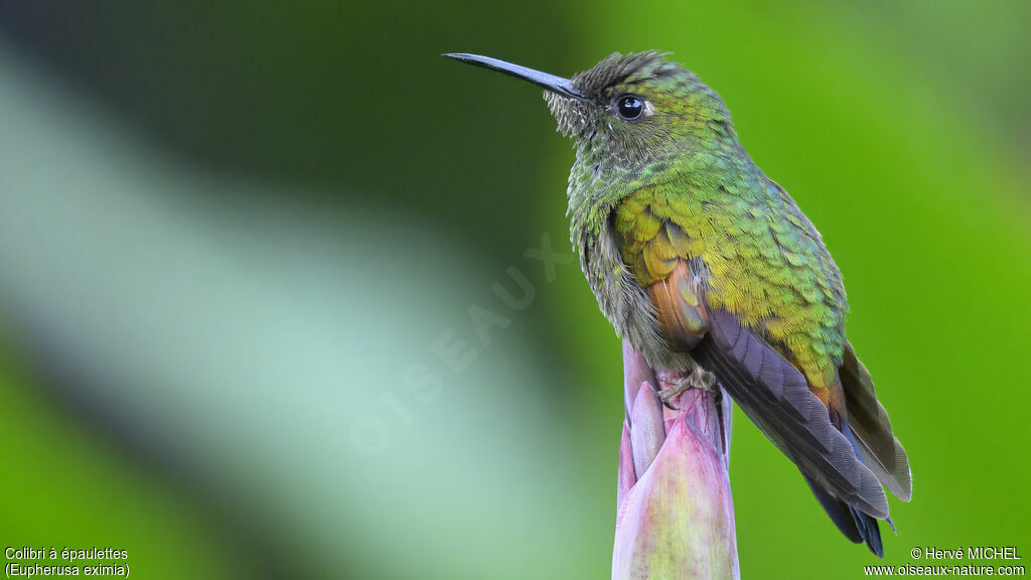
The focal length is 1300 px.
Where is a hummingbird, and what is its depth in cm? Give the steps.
Pixel: (721, 275)
Edges: (481, 55), (890, 523)
Apparent size = sqrt((890 - 481)**2 + (523 - 55)**2) = 622 px
True size ~ 8.3 cm
Depth = focal length * true size / apparent size = 1300 * 8.3 / 622 = 17.3 cm
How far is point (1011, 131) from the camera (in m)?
0.241
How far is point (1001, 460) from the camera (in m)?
0.207
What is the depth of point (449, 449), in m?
0.229
